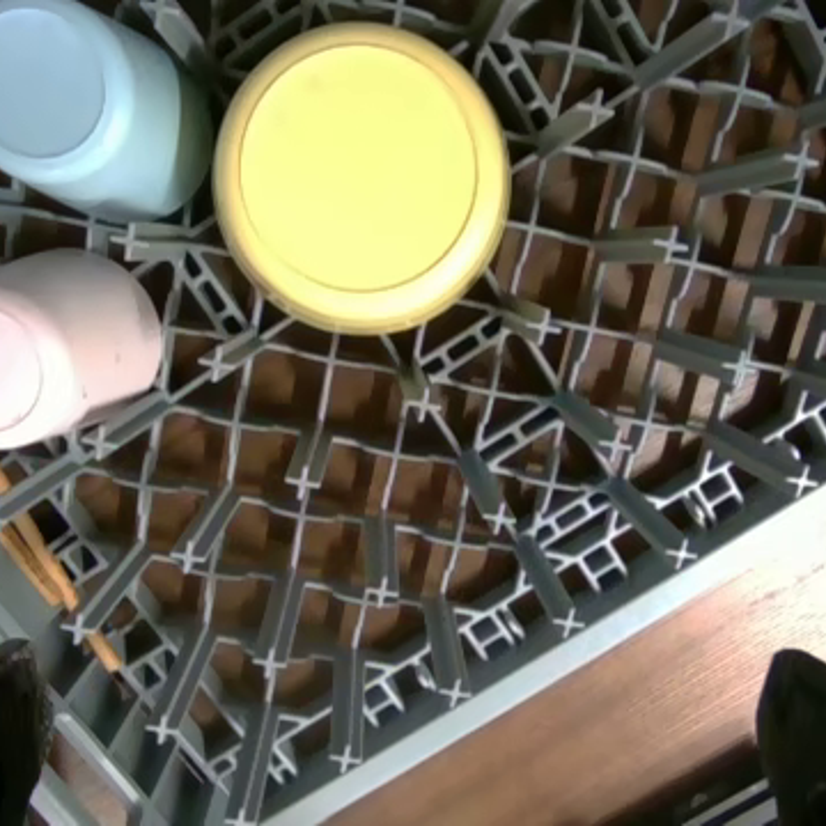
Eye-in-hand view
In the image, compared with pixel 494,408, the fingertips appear lower.
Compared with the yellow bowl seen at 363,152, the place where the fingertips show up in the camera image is lower.
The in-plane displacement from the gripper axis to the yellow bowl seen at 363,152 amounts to 1.3 centimetres left and 4.6 centimetres up.
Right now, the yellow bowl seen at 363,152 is 20.1 centimetres from the gripper tips.
